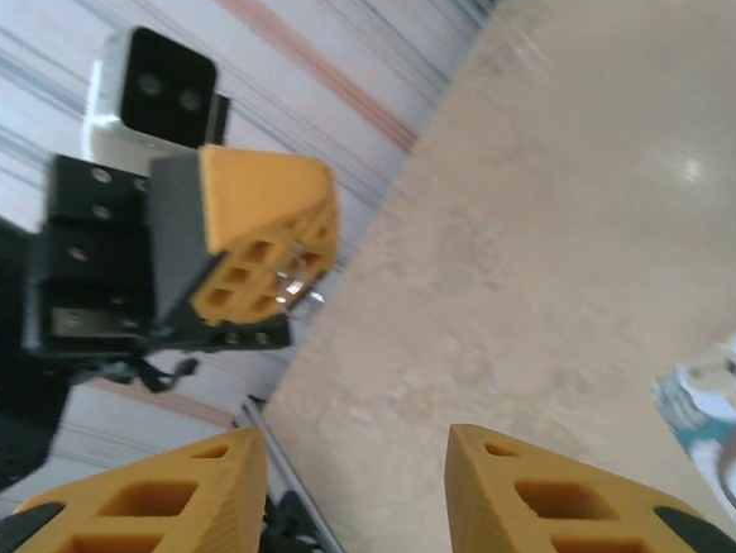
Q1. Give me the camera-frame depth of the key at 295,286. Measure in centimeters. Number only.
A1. 17.5

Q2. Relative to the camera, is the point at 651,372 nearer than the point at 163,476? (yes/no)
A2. No.

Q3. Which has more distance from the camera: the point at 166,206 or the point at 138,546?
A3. point at 166,206

